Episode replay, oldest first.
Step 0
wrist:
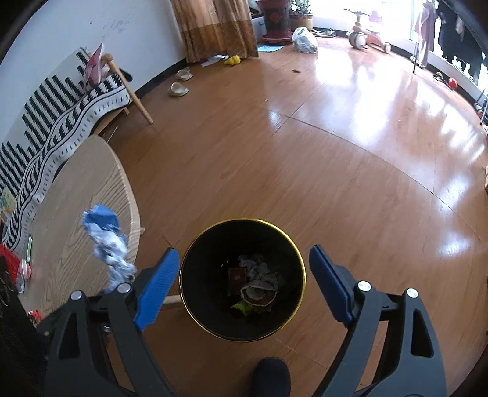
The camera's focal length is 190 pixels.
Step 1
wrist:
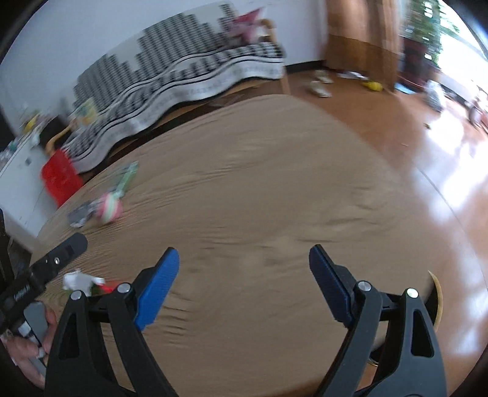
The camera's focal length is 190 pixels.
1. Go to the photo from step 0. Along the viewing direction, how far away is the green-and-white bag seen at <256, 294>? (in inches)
18.3 inches.
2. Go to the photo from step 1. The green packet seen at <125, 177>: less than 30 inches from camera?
Yes.
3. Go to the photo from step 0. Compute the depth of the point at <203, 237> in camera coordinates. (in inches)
14.9 inches.
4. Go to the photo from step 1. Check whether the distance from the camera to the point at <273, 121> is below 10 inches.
No.
